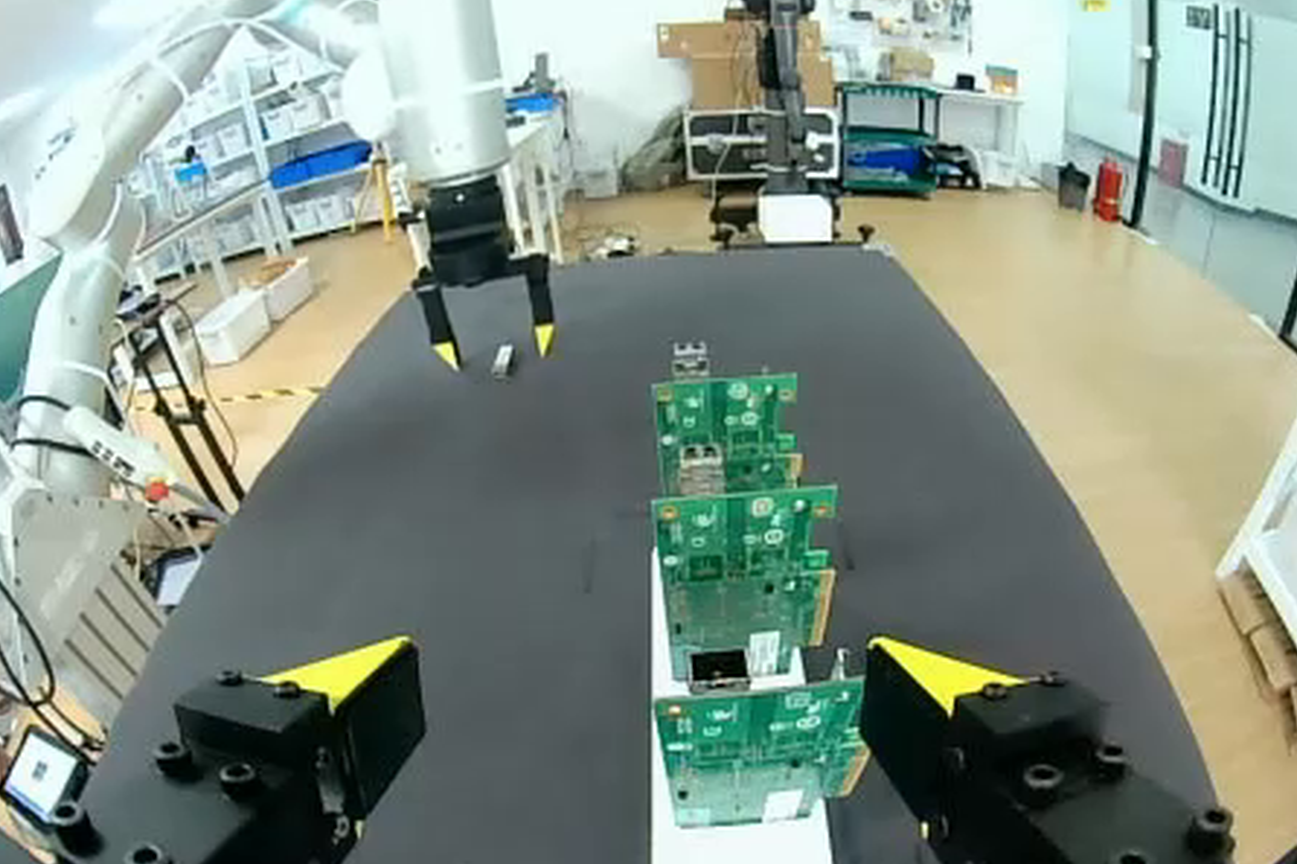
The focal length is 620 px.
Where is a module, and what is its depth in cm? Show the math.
Pixel: (745, 577)
Endpoints: (667, 594), (833, 581)
Size in pixels = √((833 - 667)² + (594 - 581)²) = 167 px
Physical size ≈ 6.7 cm
Distance = focal length × physical size / size in pixels = 620 × 6.7 / 167 = 24.9 cm
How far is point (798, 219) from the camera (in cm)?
239.2
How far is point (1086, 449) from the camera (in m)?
1.492
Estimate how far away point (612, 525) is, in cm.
41.1
